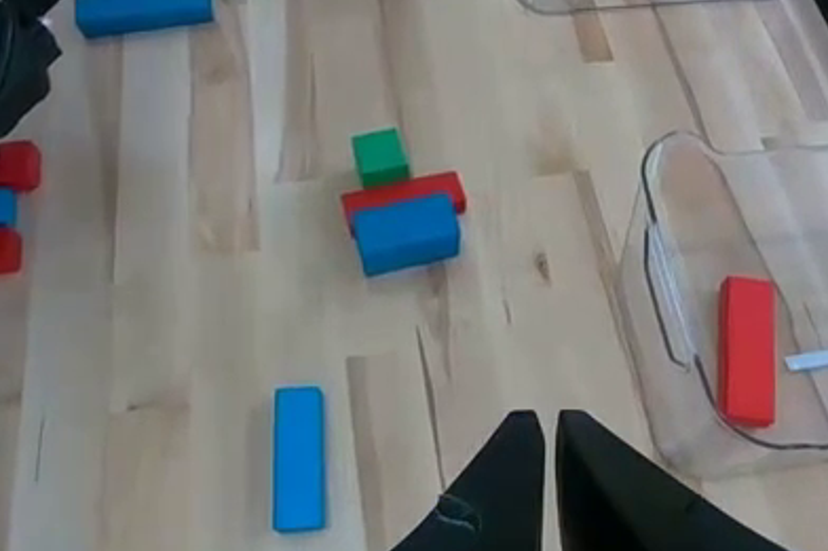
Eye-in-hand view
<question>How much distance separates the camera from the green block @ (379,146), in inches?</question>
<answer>16.8 in.</answer>
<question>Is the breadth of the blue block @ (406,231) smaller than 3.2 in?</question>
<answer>Yes.</answer>
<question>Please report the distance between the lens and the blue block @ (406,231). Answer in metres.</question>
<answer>0.403 m.</answer>
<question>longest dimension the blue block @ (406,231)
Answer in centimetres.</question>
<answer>6.1 cm.</answer>
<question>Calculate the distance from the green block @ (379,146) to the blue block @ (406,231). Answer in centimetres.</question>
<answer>6.4 cm.</answer>
